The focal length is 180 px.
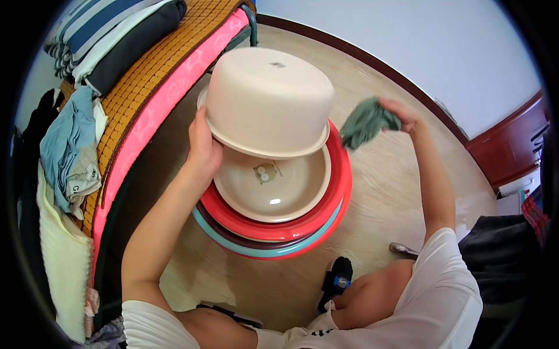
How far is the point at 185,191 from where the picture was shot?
0.26 meters

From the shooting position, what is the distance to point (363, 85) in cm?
99.4

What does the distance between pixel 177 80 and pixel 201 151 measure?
185 mm

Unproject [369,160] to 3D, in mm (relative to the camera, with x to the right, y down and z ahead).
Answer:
(430, -66, 820)

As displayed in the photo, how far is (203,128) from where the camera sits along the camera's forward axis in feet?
0.95

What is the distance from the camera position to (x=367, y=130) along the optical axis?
0.41m

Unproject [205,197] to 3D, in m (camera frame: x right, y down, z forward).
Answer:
(-0.191, 0.058, 0.412)

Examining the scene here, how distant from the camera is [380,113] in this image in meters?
0.38

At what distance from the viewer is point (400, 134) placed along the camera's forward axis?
90.1 cm

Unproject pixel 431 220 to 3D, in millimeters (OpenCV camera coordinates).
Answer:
(331, 105, 286)

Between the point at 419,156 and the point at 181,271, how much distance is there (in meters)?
0.94

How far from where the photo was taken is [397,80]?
3.363 ft

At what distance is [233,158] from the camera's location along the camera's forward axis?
0.59 m

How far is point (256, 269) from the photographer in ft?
2.08

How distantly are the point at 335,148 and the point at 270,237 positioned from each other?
303mm
